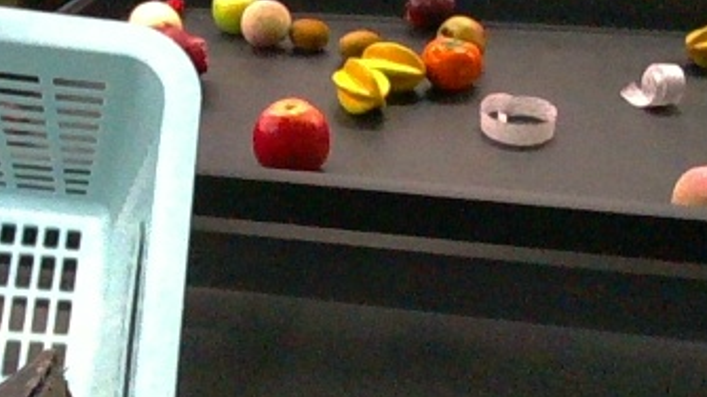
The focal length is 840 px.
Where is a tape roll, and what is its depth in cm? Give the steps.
Position in the image: (516, 115)
Edges: (480, 121), (556, 121)
Apparent size = 556 − 480 = 76 px
Real size ≈ 9.9 cm
Distance from the camera = focal length × real size ÷ apparent size = 840 × 9.9 ÷ 76 = 109.4 cm
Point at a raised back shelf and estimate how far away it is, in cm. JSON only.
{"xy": [541, 161], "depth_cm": 104.7}
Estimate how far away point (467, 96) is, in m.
1.221
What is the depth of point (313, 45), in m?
1.373
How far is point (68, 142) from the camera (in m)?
0.470
